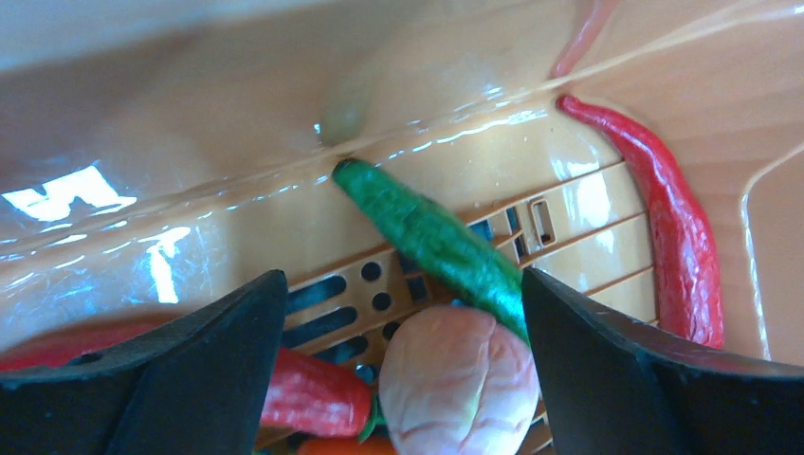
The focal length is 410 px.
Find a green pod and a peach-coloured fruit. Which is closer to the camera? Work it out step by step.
Green pod: pixel (427, 237), depth ≈ 17.2 cm
Peach-coloured fruit: pixel (460, 379), depth ≈ 15.0 cm
Comparison: 15.0 < 17.2
Closer to the camera: peach-coloured fruit
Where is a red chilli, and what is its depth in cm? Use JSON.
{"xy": [675, 246], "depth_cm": 21.0}
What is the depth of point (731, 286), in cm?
21.1
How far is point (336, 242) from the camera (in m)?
0.187
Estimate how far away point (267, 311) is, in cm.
12.9
